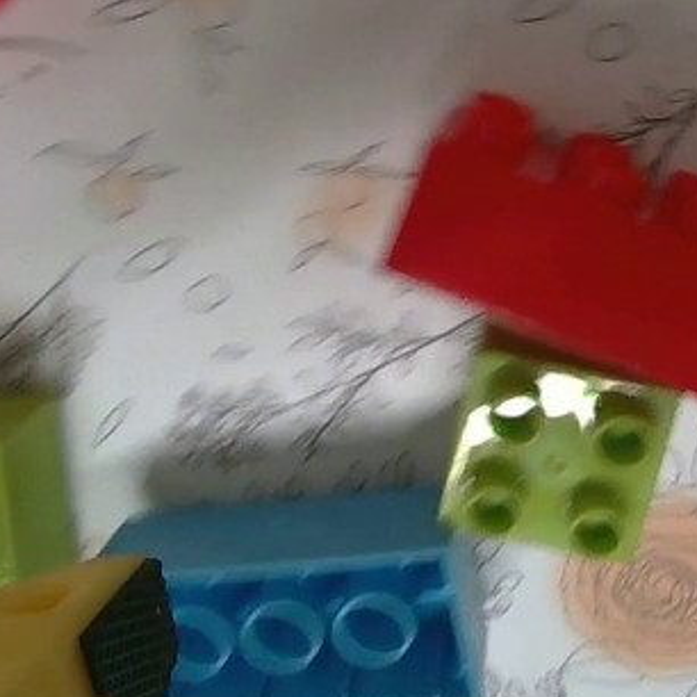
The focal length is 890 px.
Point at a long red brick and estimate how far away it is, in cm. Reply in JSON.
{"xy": [638, 263], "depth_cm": 11.3}
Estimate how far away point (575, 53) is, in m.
0.136
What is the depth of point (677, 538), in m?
0.160
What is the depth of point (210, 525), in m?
0.157
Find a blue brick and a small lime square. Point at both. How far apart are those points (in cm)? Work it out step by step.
Blue brick: at (308, 627), depth: about 14.8 cm
Small lime square: at (559, 447), depth: about 13.5 cm
Gap in the image plane: about 5.2 cm
Depth gap = 14.8 - 13.5 = 1.3 cm
Total distance = sqrt(gap in the image plane^2 + depth gap^2) = sqrt(5.2^2 + 1.3^2) = 5.4 cm
